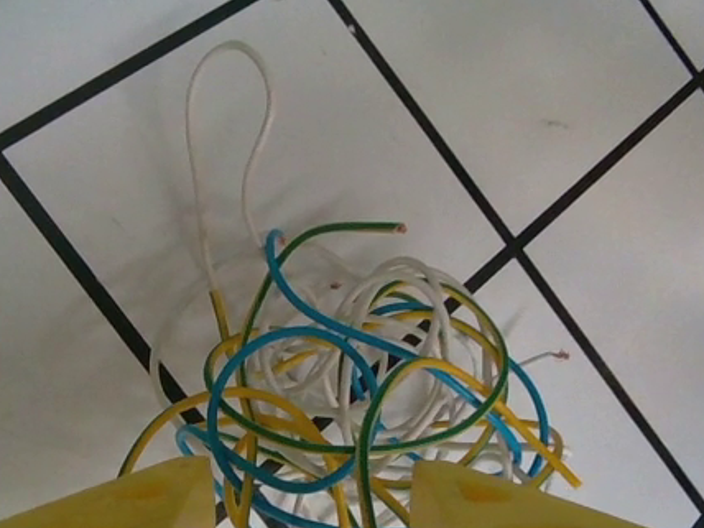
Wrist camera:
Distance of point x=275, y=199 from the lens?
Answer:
Looks like 16.8 centimetres.
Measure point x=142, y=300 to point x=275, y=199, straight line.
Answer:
Straight line: 4.2 centimetres.
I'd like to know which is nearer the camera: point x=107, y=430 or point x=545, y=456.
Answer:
Point x=107, y=430.
